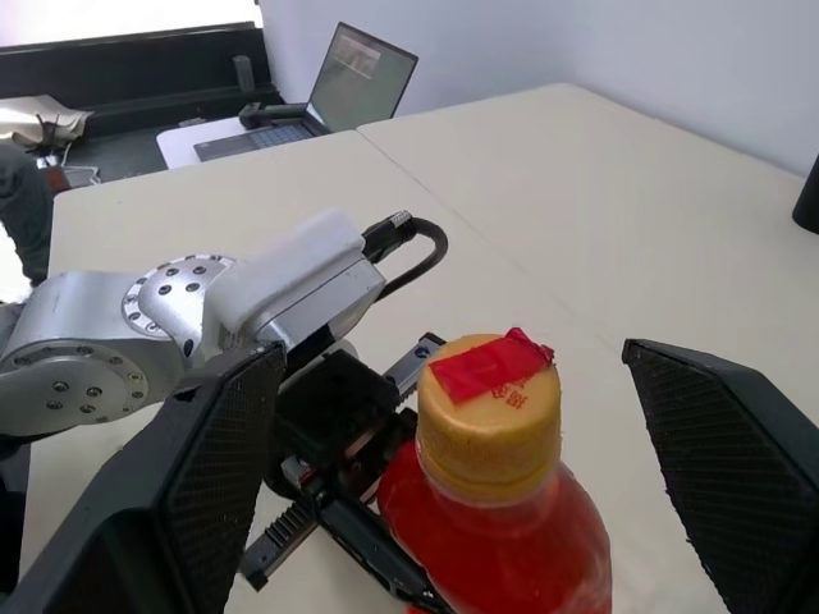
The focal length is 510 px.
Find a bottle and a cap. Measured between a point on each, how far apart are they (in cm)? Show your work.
Bottle: pixel (479, 498), depth ≈ 9.7 cm
Cap: pixel (488, 447), depth ≈ 8.8 cm
Difference across the image ≈ 1.2 cm
Depth difference = 9.7 − 8.8 = 0.9 cm
Total distance = √(difference across the image² + depth difference²) = √(1.2² + 0.9²) = 1.5 cm
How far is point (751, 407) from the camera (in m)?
0.07
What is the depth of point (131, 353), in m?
0.20
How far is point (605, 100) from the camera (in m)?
0.83
